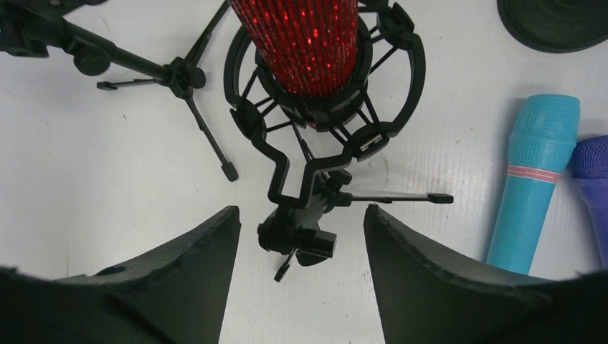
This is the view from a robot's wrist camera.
Figure out whether the spot at pixel <352, 264> or the spot at pixel <14, 293> is nearer the camera.
spot at pixel <14, 293>
how far apart the spot at pixel <102, 99> and the spot at pixel <352, 264>
(in inches) Digits only.
14
How far is the spot at pixel <428, 19> from the spot at pixel <91, 94>? (in inches) Digits only.
16
Tell me whether the spot at pixel <296, 23> is closer to the camera than the spot at pixel <91, 94>. (yes/no)
yes
